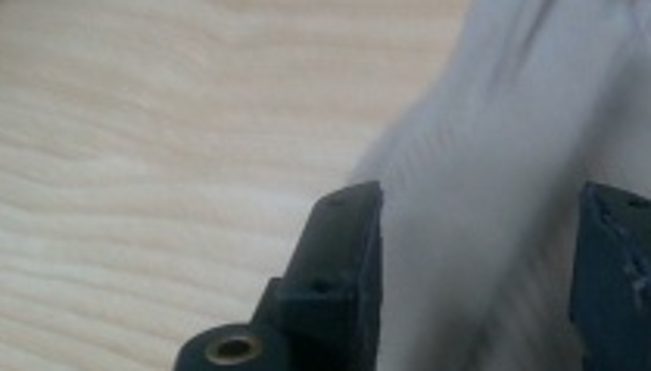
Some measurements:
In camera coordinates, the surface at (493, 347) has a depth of 0.104 m.
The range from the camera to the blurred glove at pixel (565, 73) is 0.140 m.
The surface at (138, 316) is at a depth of 0.165 m.
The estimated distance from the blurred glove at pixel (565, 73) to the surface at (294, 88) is 0.080 m.
